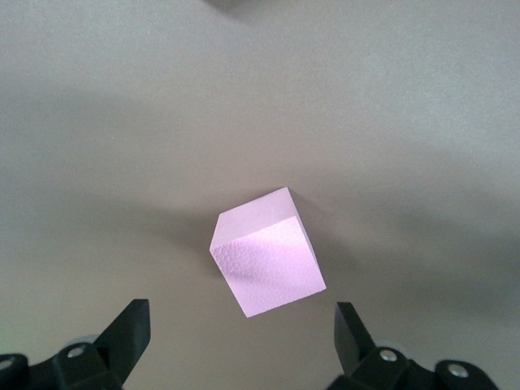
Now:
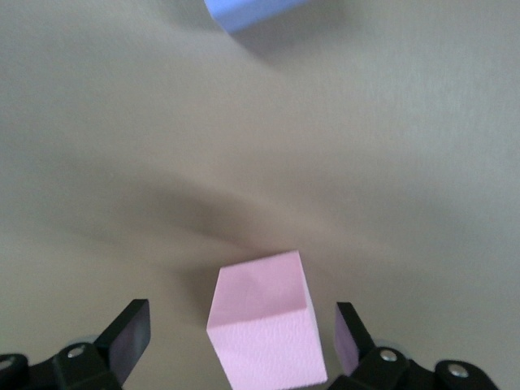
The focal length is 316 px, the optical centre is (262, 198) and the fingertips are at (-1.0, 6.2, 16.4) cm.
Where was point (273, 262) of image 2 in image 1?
[265, 199]
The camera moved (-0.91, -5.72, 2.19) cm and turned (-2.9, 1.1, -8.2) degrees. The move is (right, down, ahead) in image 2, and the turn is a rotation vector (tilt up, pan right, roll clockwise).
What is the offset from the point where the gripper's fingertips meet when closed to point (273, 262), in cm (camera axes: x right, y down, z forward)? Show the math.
Match in image 1: (265, 199)
Lens distortion: small
Corrected for the turn = (265, 199) rotated by (2.9, -1.1, 8.2) degrees = (260, 183)
Disparity in y = 183 - 262 = -79 px
Pixels from centre = 183 - 198 = -15 px
Depth = (focal length · move down - pixels from centre · move ahead) / disparity = (316 · (-5.72) - (-15) · 2.19) / (-79) = (-1807.52 - (-32.85)) / (-79) = -1774.67 / (-79) = 22.5 cm
Right of the camera = (x - centre x) · depth / focal length = (273 - 262) · 22.5 / 316 = 0.8 cm
Down from the camera = (y - centre y) · depth / focal length = (262 - 198) · 22.5 / 316 = 4.6 cm
Offset = (right, down, depth) - fingertips = (0.8, 4.6, 22.5) - (-1.0, 6.2, 16.4) = (1.8, -1.6, 6.1) cm
Between the fingers? no
